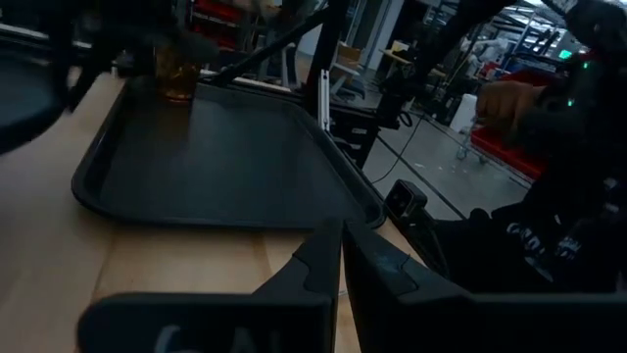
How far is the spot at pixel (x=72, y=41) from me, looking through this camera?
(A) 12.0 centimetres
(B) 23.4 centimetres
B
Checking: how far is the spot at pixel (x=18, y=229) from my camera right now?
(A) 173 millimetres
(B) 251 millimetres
B
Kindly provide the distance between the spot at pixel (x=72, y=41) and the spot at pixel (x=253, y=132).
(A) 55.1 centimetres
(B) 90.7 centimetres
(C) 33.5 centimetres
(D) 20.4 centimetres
C
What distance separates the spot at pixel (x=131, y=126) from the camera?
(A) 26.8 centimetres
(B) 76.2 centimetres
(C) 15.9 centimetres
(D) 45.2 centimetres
D
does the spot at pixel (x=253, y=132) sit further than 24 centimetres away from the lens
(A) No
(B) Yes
B
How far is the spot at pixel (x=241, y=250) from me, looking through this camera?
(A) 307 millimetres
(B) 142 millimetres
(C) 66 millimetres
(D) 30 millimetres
A
